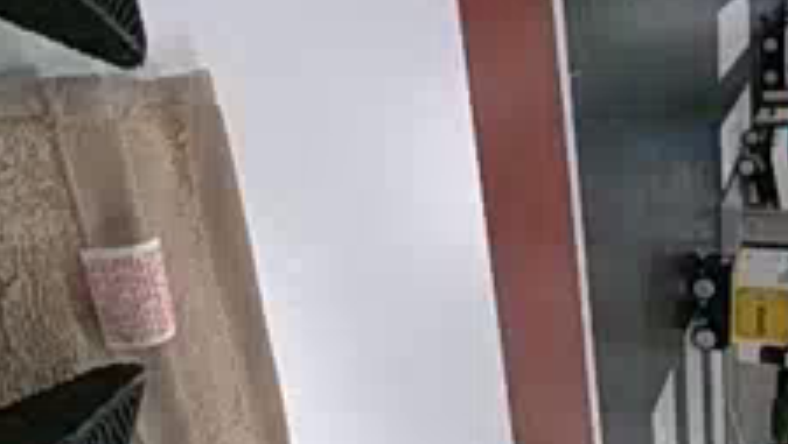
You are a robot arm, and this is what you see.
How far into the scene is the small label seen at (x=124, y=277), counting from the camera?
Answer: 19 centimetres.
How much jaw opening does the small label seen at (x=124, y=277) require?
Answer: 2 centimetres.
